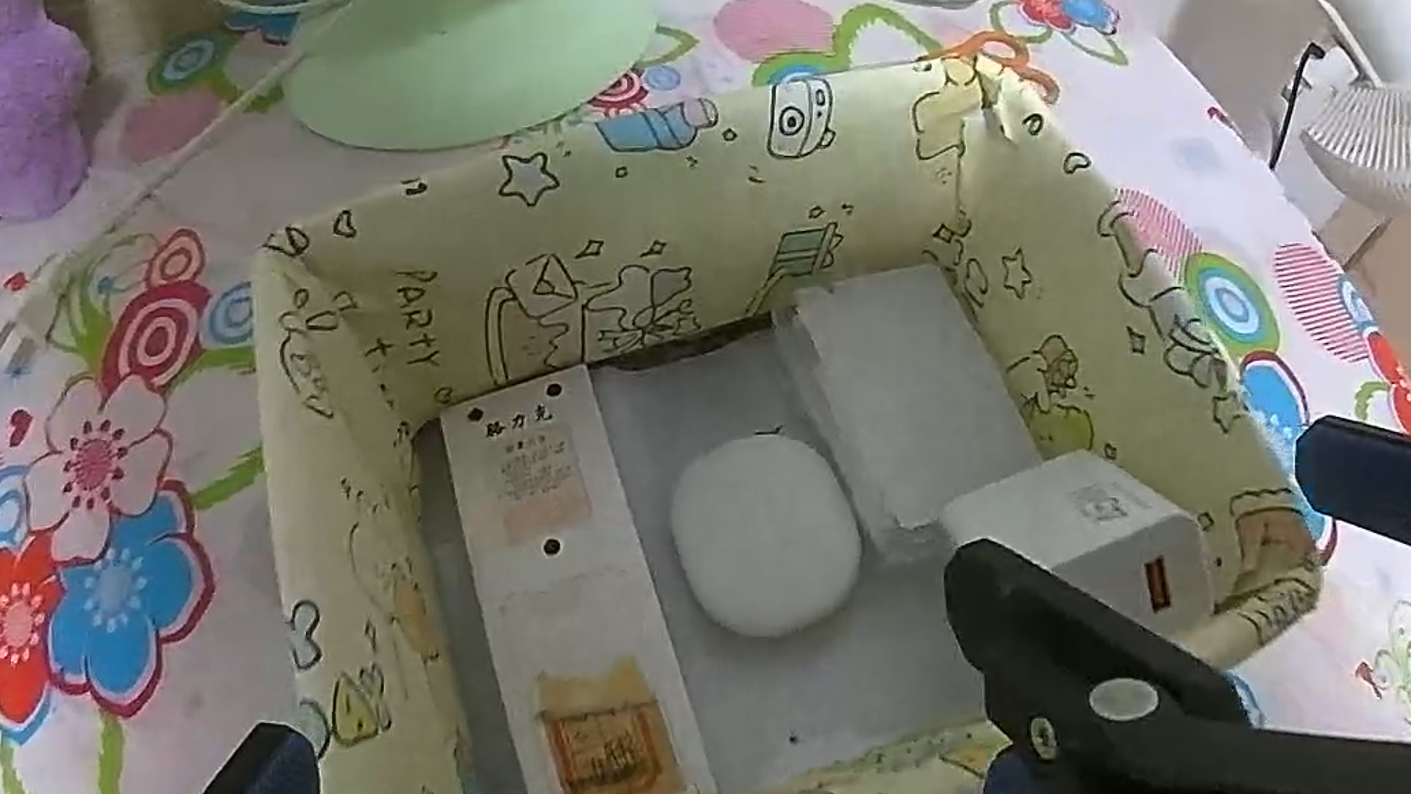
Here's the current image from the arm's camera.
Imagine someone sliding the orange port over to the pale yellow cartoon-print box near (365, 529). Right or left, in the image?
left
How do I get the white oval case near (764, 543) to the location of the orange port near (1163, 585)? Answer in camera directions: left/right, up/down, forward/back. (Unit: cm) Use signs: + is left and down and forward.
[-7.3, +0.6, -7.3]
To bring the orange port to the long white printed carton near (556, 584), is the motion to the right or to the left in the image?
left
Is the white oval case near (764, 543) narrow enough to fit between fingers that open to 2 centimetres? Reply YES or NO.
NO
would the orange port travel farther from the camera or closer to it on its way to the long white printed carton near (556, 584)?
farther
